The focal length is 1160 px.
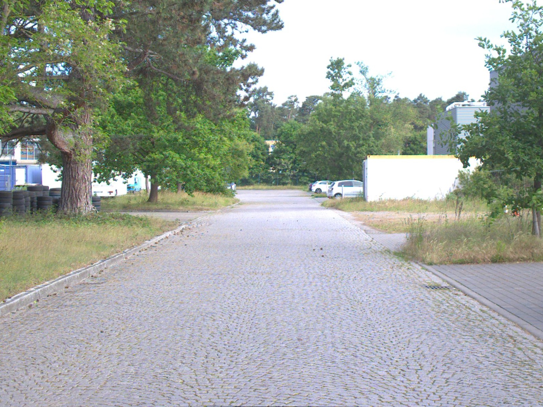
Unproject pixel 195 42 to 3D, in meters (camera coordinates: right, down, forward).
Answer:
(-1.87, -3.96, 28.77)

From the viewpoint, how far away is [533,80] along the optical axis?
23.5 m

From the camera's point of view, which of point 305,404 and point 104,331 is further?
point 104,331

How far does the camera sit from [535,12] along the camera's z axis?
23.9 metres

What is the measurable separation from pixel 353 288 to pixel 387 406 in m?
9.16

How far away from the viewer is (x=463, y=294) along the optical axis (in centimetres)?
1718

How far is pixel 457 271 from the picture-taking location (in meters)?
21.0

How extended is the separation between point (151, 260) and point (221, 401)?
15.6 metres

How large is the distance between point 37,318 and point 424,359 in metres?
5.47

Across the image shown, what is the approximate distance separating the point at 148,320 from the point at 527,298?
5886mm

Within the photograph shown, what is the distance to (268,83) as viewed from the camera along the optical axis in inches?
1611

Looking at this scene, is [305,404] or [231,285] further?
[231,285]

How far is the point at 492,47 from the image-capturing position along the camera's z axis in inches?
959

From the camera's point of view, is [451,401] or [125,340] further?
[125,340]

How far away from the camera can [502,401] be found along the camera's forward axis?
334 inches

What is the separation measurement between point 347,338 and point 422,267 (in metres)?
10.9

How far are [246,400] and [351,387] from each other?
973mm

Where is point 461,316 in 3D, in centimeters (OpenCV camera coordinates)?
(226, 134, 1382)

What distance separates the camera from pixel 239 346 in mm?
10816

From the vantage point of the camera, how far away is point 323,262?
887 inches

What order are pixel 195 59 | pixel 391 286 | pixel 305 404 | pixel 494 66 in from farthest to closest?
pixel 195 59
pixel 494 66
pixel 391 286
pixel 305 404

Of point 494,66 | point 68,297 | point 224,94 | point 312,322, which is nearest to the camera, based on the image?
point 312,322

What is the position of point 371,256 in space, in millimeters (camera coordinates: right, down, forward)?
(2123, 1119, 24774)
